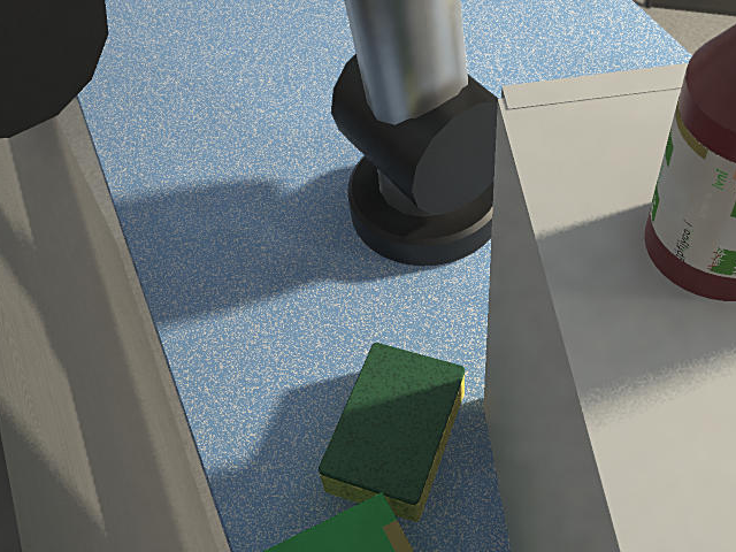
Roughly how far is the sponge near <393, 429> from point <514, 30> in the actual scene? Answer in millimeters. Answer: 505
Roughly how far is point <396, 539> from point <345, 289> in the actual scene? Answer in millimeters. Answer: 258
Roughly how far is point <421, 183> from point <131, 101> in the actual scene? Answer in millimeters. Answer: 399
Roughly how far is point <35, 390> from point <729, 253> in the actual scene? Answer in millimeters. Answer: 483
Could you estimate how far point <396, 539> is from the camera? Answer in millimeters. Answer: 538
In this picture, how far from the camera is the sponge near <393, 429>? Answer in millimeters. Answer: 620
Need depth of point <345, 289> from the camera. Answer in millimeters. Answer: 745
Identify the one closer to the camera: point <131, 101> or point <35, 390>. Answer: point <35, 390>
